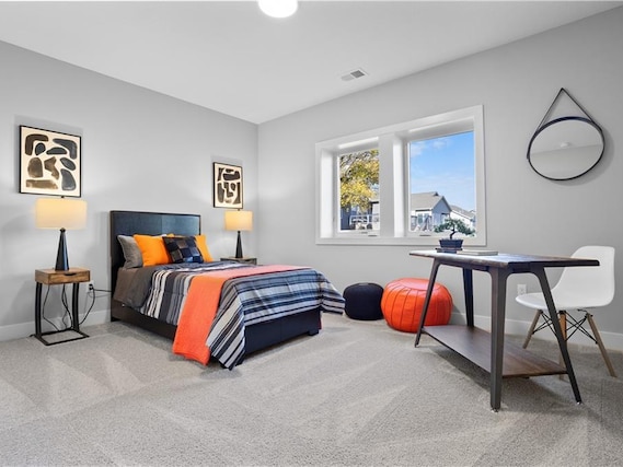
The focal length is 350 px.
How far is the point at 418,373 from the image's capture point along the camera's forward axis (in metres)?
2.21

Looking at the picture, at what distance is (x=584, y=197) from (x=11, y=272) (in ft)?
16.3

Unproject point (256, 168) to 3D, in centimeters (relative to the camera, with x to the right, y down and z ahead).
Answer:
(-85, -101, 542)

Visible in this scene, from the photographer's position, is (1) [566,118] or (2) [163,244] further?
(2) [163,244]

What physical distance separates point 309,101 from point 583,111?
9.68 ft

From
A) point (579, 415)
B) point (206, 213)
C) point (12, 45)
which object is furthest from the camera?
point (206, 213)

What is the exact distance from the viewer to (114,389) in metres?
2.06

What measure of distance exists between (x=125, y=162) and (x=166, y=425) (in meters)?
3.21

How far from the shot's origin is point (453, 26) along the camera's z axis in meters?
2.89

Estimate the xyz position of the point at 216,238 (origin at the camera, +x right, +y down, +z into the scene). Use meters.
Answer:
(-1.32, 0.08, 4.87)

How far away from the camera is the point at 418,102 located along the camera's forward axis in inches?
146

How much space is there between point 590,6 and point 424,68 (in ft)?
4.60

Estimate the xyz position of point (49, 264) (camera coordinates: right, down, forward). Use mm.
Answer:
(-2519, 295, 3428)

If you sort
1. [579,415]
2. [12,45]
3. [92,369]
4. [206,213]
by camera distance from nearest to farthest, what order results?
1. [579,415]
2. [92,369]
3. [12,45]
4. [206,213]

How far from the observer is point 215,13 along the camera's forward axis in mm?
2757

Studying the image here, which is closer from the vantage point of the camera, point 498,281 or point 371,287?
point 498,281

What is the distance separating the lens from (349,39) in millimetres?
3077

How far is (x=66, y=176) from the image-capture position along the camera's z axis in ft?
11.5

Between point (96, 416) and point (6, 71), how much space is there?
10.6 ft

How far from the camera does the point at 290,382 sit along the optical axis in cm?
213

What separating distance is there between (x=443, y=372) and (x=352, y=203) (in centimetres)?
274

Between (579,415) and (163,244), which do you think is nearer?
(579,415)

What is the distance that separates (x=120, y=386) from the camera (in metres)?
2.11
